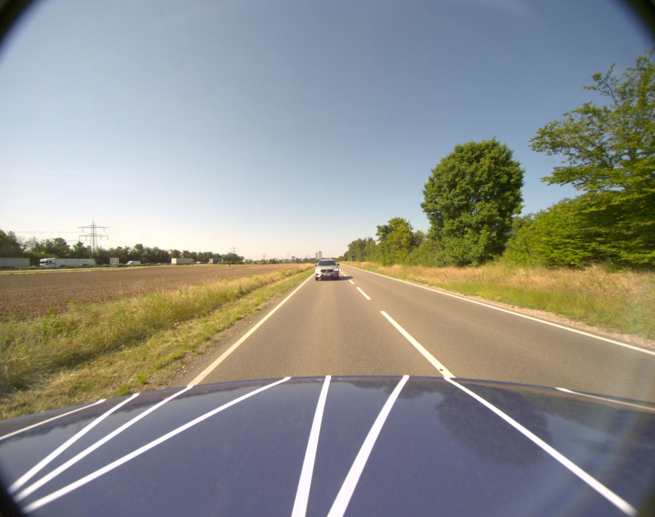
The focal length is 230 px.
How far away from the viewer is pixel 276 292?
1281cm

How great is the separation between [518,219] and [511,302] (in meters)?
8.61

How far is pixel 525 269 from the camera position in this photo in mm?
11044

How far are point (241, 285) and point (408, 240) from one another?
2210 centimetres

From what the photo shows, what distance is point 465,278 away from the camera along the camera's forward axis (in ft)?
45.9

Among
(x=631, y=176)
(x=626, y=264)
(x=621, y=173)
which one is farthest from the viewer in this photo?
(x=621, y=173)

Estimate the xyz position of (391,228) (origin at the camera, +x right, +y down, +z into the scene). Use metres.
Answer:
(9.56, -5.03, 35.13)

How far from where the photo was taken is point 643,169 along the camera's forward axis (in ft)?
21.7

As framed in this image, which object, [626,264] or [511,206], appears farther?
[511,206]

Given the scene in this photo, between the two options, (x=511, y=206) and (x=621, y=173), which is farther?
(x=511, y=206)

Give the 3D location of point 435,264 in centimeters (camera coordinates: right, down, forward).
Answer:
(888, 32, 1916)

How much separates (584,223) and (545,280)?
8.26 ft

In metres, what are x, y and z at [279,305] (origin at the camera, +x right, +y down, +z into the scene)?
(-1.93, 1.71, 8.94)

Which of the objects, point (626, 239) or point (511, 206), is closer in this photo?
point (626, 239)

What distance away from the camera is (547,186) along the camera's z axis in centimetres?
810

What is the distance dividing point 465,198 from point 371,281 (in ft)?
26.2

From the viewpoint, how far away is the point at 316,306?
27.5 ft

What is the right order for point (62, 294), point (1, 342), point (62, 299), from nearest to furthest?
point (1, 342), point (62, 299), point (62, 294)

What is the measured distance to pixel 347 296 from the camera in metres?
10.4

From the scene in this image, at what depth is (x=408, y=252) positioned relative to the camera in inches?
1179

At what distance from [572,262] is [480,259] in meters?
4.94

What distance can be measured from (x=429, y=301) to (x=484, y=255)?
308 inches

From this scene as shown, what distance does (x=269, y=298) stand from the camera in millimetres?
10363
